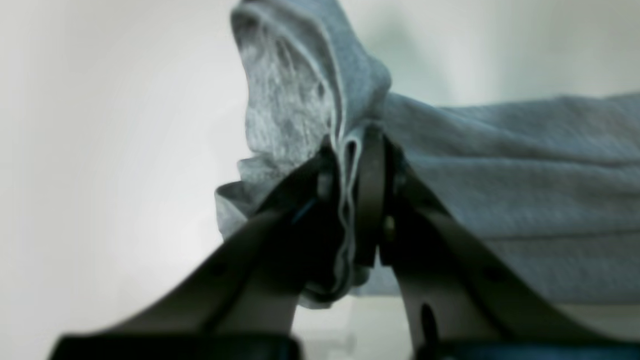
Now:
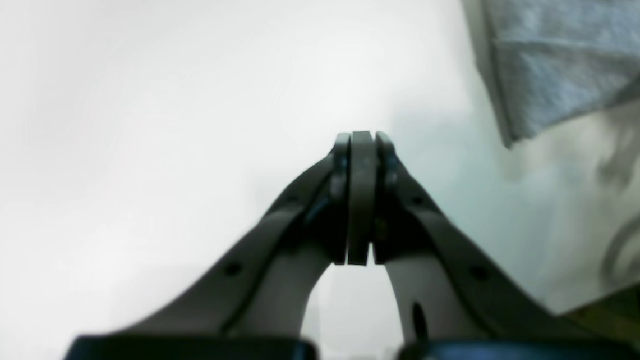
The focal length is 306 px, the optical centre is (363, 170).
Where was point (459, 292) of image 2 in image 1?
on the gripper
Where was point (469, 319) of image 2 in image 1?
on the gripper
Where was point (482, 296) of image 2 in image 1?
on the gripper
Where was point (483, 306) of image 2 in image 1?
on the gripper
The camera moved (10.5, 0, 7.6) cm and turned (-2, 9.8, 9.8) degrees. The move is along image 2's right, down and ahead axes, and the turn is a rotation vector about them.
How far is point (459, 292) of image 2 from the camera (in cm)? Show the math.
Match in image 1: it moves with the camera, so can't triangulate
Depth ≈ 5.8 cm
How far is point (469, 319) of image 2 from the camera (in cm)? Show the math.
Match in image 1: it moves with the camera, so can't triangulate
Depth ≈ 5.5 cm
